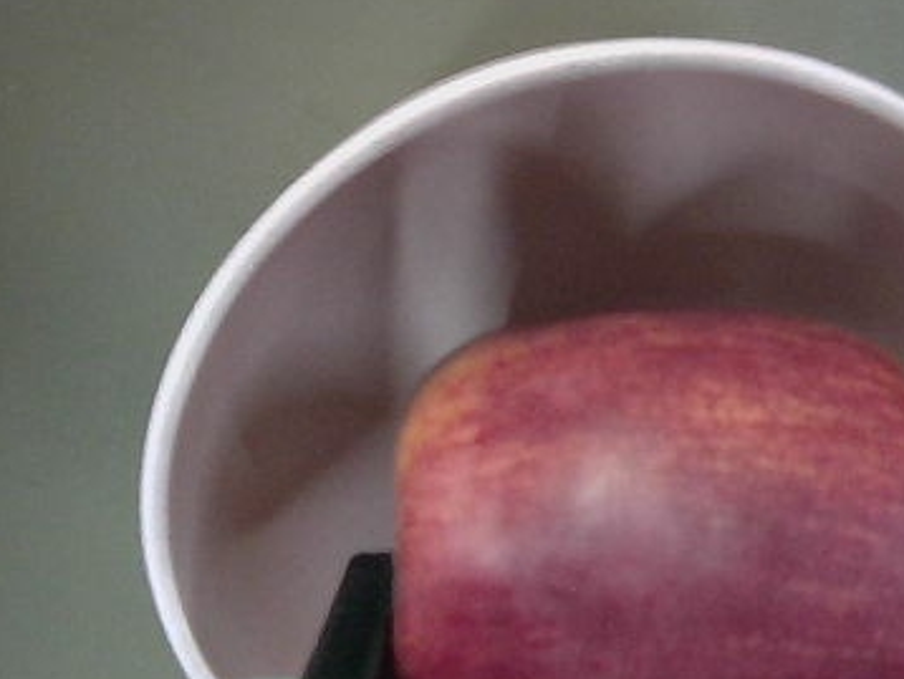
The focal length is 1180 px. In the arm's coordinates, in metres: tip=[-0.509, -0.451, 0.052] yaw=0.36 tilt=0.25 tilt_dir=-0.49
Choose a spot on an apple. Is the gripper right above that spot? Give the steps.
Apple: pixel (683, 581)
Spot straight below the gripper: (661, 610)
Offset right in the image: about -0.004 m
Offset up in the image: about 0.024 m
Image right, in the arm's axes = (cos(yaw), sin(yaw)) = (cos(0.36), sin(0.36)) = (0.936, 0.352)
Image up, in the arm's axes = (-sin(yaw), cos(yaw)) = (-0.352, 0.936)
Move = offset right * image right + offset up * image up = -0.004 * (0.936, 0.352) + 0.024 * (-0.352, 0.936) = (-0.012, 0.021) m
New position = tip + move = (-0.509, -0.451) + (-0.012, 0.021) = (-0.521, -0.430) m
Distance to move = sqrt((-0.012)^2 + 0.021^2) = 0.024 m
Lined up (within 0.02 m)? 0.024 >= 0.02, so no
